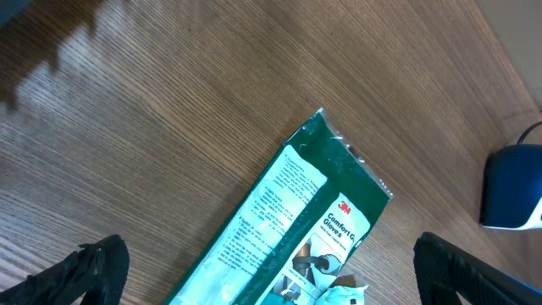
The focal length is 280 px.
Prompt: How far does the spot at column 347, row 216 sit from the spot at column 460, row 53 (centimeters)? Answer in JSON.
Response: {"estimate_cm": 27.8}

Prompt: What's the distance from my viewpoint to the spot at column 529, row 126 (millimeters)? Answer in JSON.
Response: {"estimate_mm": 433}

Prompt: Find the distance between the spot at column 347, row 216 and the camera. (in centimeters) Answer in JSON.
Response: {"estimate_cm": 27.1}

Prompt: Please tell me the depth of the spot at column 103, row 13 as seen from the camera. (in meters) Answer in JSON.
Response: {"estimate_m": 0.196}

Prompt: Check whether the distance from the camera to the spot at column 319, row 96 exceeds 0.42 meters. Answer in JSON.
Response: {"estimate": false}

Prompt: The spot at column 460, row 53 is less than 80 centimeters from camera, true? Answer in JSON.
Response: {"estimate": true}

